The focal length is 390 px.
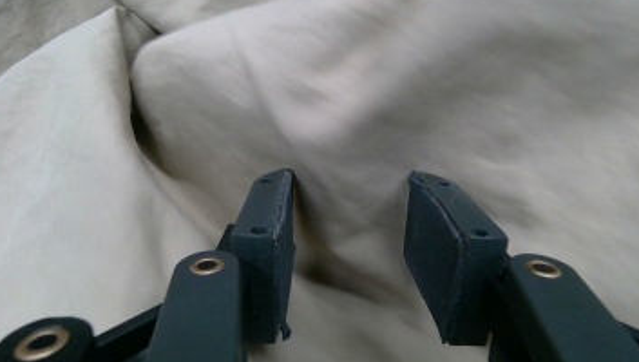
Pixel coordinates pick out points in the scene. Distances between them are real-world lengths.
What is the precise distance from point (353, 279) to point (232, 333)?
0.258 ft

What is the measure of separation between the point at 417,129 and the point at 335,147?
1.18 inches

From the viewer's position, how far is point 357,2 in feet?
0.470

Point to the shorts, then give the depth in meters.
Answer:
(343, 84), 0.139 meters

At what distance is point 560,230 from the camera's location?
0.119 meters

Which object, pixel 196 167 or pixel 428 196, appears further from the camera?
pixel 196 167

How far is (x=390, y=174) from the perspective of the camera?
0.127 metres

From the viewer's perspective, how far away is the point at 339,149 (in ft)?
0.419

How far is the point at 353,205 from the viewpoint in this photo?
0.125 meters

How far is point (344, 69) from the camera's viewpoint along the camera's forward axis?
0.141 m

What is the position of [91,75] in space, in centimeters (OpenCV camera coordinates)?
(-10.0, -4.6, 17.2)

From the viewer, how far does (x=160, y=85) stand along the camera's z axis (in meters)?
0.163

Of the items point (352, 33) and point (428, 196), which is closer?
point (428, 196)

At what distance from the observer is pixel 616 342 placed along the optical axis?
5.4 cm

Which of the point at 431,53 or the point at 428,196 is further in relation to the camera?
the point at 431,53

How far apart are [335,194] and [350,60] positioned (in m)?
0.050

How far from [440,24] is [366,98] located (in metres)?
0.040

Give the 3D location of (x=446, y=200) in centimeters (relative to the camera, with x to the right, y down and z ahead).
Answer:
(2.9, 0.4, 9.0)
